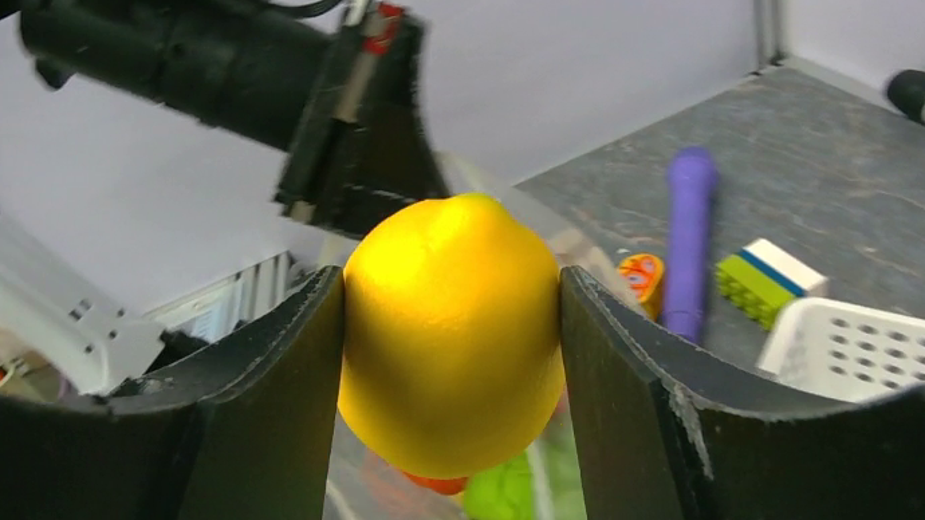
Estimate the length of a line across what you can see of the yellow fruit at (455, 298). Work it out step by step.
Actual span ≈ 6.8 cm
Opposite edges: (448, 479), (460, 195)
Span in the image = √((460 − 448)² + (479 − 195)²) = 284 px
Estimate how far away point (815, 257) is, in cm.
48.9
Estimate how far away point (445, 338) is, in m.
0.125
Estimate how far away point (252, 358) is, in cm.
8.6
